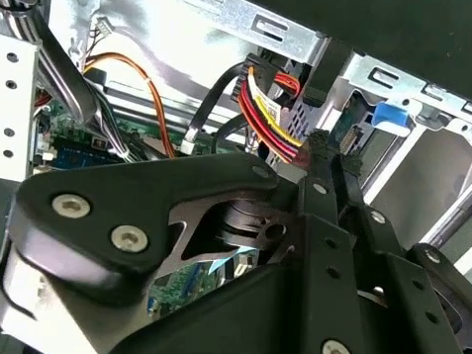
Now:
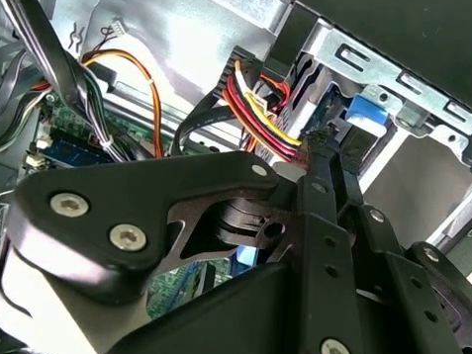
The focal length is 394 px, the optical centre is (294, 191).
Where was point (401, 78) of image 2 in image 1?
[425, 89]
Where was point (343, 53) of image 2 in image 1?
[375, 75]
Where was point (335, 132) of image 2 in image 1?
[360, 133]
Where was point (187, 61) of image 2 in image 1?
[179, 53]
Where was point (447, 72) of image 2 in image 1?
[467, 81]
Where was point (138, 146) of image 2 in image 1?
[151, 150]
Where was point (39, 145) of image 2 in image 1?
[45, 158]
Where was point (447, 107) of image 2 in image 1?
[465, 107]
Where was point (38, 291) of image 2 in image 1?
on the gripper
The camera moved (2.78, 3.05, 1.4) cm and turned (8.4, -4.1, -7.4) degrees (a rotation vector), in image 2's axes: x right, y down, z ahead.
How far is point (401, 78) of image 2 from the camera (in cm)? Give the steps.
Same point in image 1: (425, 89)
Lens distortion: small
With the camera's turn undone = (425, 89) rotated by (-8.4, 4.1, 7.4) degrees = (462, 166)
Shift in y = 166 - 78 = 88 px
Pixels from centre = 166 - 191 = -25 px
Depth = (focal length * move down - pixels from centre * move ahead) / shift = (394 * 3.05 - (-25) * 1.4) / 88 = (1201.7 - (-35)) / 88 = 1236.7 / 88 = 14.1 cm
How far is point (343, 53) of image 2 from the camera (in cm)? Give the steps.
Same point in image 1: (375, 75)
Lens distortion: small
With the camera's turn undone = (375, 75) rotated by (-8.4, 4.1, 7.4) degrees = (412, 147)
Shift in y = 147 - 53 = 94 px
Pixels from centre = 147 - 191 = -44 px
Depth = (focal length * move down - pixels from centre * move ahead) / shift = (394 * 3.05 - (-44) * 1.4) / 94 = (1201.7 - (-61.6)) / 94 = 1263.3 / 94 = 13.4 cm
